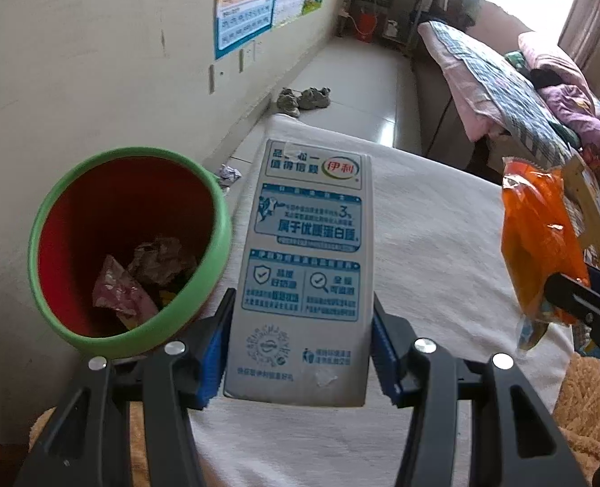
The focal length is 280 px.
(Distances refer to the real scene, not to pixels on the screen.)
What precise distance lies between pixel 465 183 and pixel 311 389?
16.27 inches

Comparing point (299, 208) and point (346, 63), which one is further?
point (346, 63)

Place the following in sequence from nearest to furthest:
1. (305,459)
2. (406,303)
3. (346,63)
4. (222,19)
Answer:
(305,459)
(406,303)
(222,19)
(346,63)

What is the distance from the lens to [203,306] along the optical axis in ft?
0.699

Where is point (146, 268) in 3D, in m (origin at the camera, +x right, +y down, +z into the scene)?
(-0.208, 0.036, 0.333)

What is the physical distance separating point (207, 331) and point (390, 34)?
2703 millimetres

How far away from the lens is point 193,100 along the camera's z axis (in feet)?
1.935

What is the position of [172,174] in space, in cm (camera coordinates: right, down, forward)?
(-15.8, -8.3, 30.8)

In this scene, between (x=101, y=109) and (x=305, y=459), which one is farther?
(x=101, y=109)

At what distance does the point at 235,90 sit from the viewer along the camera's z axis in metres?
0.781

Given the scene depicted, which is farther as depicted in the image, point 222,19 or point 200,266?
point 222,19

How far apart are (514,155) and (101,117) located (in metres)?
0.923

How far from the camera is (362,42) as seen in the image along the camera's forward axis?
1.878m

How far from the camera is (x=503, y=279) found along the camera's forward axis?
0.294 m

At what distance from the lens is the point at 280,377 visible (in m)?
0.085

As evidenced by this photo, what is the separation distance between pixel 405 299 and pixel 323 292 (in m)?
0.200

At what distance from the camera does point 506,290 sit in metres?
0.285

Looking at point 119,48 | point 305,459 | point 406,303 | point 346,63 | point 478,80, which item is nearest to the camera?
point 305,459

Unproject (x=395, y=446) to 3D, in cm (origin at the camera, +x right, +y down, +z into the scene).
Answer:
(8.4, 18.5, 18.7)

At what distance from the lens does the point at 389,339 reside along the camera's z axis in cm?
8.1

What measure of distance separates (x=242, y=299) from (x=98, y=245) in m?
0.366

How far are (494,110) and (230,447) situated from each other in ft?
2.684

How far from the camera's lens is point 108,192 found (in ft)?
1.001
